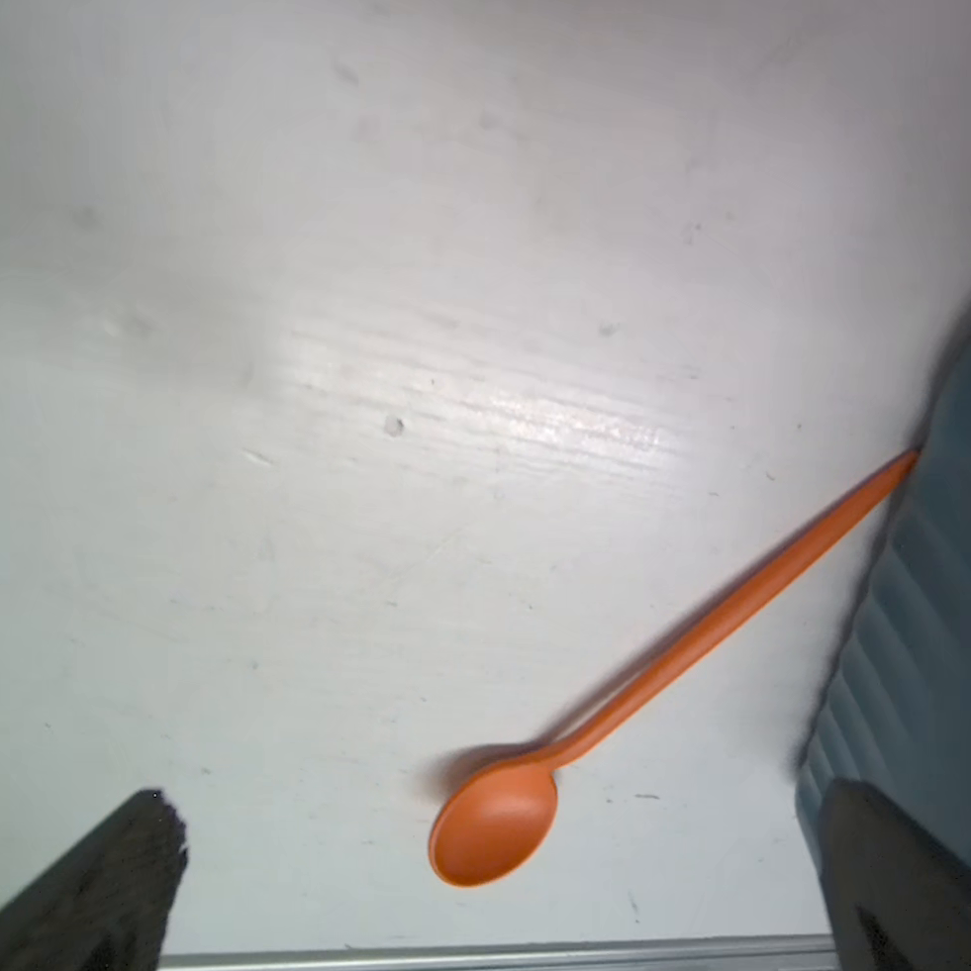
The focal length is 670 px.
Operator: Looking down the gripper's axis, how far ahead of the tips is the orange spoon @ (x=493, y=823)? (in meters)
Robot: 0.077
